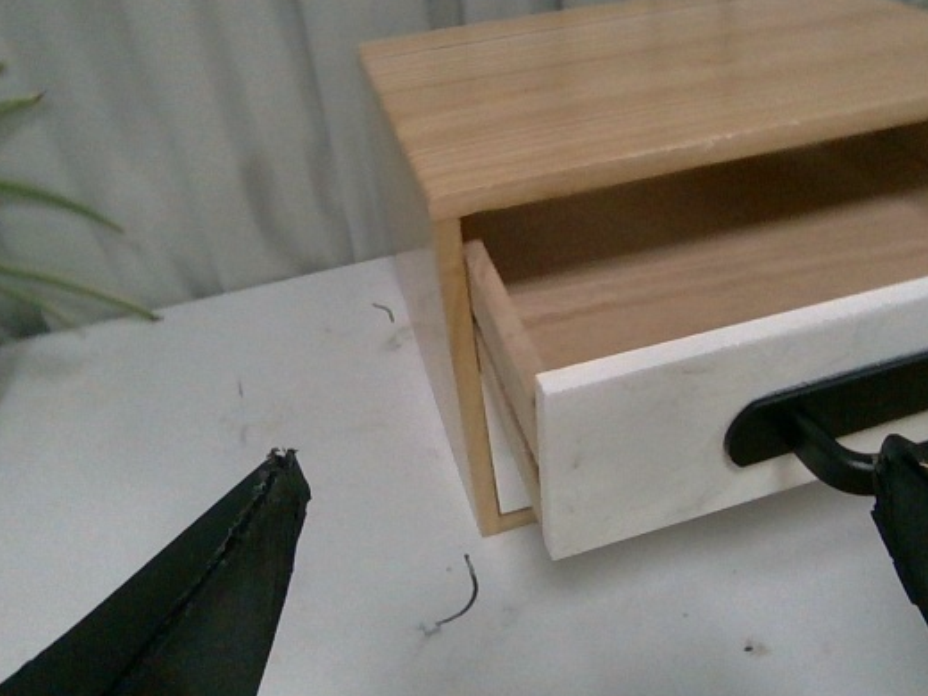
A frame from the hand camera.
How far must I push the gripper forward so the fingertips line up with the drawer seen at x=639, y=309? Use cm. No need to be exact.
22 centimetres.

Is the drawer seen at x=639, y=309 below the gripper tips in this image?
Nope.

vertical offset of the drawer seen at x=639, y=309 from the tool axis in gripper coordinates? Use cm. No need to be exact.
Down 11 centimetres.

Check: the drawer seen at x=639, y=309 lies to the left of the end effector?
Nope.

